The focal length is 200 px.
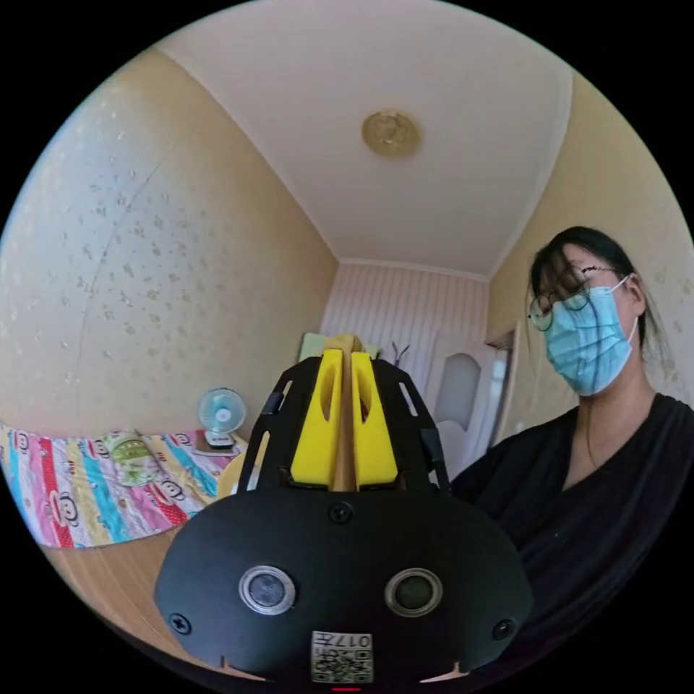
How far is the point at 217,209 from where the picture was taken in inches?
46.90

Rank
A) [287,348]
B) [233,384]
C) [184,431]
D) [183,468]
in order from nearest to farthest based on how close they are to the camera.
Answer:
[183,468], [184,431], [233,384], [287,348]

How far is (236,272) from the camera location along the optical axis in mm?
1532

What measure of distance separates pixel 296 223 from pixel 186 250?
1461mm

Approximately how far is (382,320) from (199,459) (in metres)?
2.395

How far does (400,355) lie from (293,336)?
51.04 inches

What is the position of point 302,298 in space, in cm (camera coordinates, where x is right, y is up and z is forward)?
(-61.5, 69.2, 246.5)

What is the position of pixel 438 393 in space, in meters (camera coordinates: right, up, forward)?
(0.955, -0.441, 2.089)

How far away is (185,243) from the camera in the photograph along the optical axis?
1.039 m

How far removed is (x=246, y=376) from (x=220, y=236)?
127.8cm

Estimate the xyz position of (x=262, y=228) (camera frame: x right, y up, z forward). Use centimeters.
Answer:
(-89.0, 123.9, 169.4)

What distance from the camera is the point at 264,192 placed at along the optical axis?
5.196ft

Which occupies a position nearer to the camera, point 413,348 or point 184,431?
point 184,431

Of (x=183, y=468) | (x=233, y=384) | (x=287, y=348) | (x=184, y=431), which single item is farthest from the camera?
(x=287, y=348)

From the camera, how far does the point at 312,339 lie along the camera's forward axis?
2.484 meters

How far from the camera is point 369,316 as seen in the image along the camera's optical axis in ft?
8.751

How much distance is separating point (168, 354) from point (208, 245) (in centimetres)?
87.9

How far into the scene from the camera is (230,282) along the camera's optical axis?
1.494 m

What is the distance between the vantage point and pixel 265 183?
5.129ft

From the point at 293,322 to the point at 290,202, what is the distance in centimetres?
147.6

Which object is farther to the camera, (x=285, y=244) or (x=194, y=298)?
(x=285, y=244)

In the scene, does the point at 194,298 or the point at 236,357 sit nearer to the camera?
the point at 194,298

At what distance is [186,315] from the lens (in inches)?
46.29
